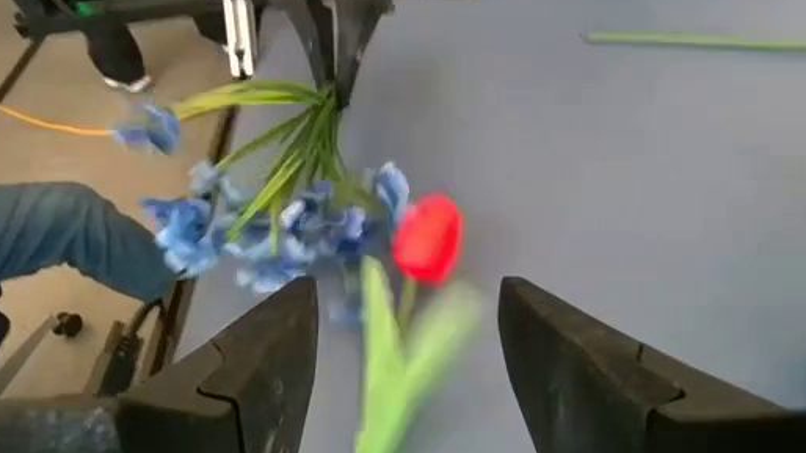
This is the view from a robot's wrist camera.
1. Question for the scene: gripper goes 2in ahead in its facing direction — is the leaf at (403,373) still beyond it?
Yep
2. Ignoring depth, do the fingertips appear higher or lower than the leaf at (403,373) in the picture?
Higher
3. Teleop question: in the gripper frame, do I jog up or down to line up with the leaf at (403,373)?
Down
